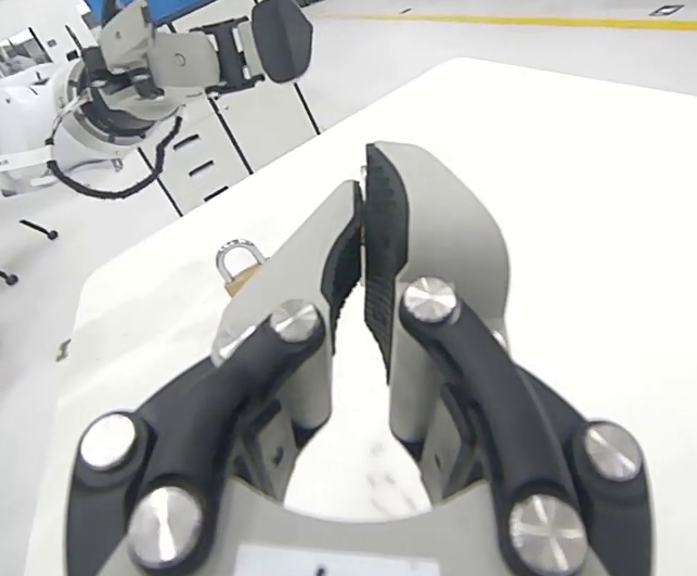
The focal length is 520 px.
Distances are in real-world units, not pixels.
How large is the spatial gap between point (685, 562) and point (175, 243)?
22.86 inches

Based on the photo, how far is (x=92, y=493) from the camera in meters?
0.07

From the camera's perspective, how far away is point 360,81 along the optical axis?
336.1 cm

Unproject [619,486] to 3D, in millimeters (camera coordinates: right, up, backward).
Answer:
(36, -26, -73)

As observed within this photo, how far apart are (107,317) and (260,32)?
392mm

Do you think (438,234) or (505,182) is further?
(505,182)

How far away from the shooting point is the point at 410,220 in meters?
0.09

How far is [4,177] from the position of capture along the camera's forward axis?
38.8cm

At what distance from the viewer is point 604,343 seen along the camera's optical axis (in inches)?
11.04

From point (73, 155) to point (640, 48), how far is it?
8.078 ft

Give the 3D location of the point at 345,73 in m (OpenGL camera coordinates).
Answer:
(0.016, 1.623, -3.690)

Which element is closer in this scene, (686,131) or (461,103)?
(686,131)

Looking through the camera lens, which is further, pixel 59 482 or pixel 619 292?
pixel 59 482

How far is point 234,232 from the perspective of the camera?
23.34 inches

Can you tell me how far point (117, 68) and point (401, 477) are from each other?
0.29 meters

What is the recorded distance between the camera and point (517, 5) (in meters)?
3.28

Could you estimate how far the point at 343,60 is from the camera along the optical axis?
4.02 m

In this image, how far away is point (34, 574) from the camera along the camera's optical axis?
34.9 centimetres

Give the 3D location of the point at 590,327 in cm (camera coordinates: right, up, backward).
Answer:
(13.5, -2.0, -29.2)

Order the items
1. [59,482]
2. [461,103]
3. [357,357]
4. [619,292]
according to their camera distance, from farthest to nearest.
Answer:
[461,103] > [59,482] > [357,357] > [619,292]

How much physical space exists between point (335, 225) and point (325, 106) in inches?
133.67

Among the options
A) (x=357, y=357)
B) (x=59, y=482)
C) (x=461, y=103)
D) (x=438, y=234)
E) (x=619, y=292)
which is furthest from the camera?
(x=461, y=103)

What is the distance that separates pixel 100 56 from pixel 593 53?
99.35 inches
